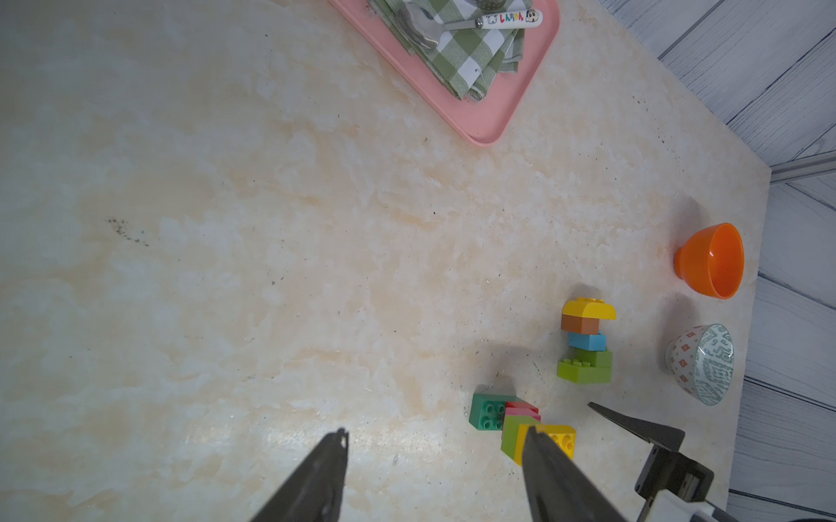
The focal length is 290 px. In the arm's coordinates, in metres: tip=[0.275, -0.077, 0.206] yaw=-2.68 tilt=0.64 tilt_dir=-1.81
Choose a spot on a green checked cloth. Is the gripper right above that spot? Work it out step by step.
Green checked cloth: pixel (474, 53)
Going straight down, the gripper lands at: (338, 336)
Gap right in the picture ≈ 0.134 m
Gap up in the picture ≈ 0.269 m
Picture right, in the arm's axes = (cos(yaw), sin(yaw)) = (cos(-2.68), sin(-2.68)) = (-0.895, -0.445)
Picture up, in the arm's axes = (-sin(yaw), cos(yaw)) = (0.445, -0.895)
Move = gap right × picture right + gap up × picture up = 0.134 × (-0.895, -0.445) + 0.269 × (0.445, -0.895) = (0.000, -0.300) m
New position = tip + move = (0.275, -0.077) + (0.000, -0.300) = (0.275, -0.377) m
Distance to move = √(0.000² + (-0.300)²) = 0.300 m
Lined up (within 0.02 m)? 0.300 ≥ 0.02, so no
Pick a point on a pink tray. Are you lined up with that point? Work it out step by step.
Pink tray: pixel (480, 120)
Going straight down, the gripper lands at: (338, 336)
Gap right in the picture ≈ 0.149 m
Gap up in the picture ≈ 0.213 m
Picture right, in the arm's axes = (cos(yaw), sin(yaw)) = (cos(-2.68), sin(-2.68)) = (-0.895, -0.445)
Picture up, in the arm's axes = (-sin(yaw), cos(yaw)) = (0.445, -0.895)
Move = gap right × picture right + gap up × picture up = 0.149 × (-0.895, -0.445) + 0.213 × (0.445, -0.895) = (-0.039, -0.257) m
New position = tip + move = (0.275, -0.077) + (-0.039, -0.257) = (0.236, -0.334) m
Distance to move = √((-0.039)² + (-0.257)²) = 0.260 m
Lined up (within 0.02 m)? 0.260 ≥ 0.02, so no
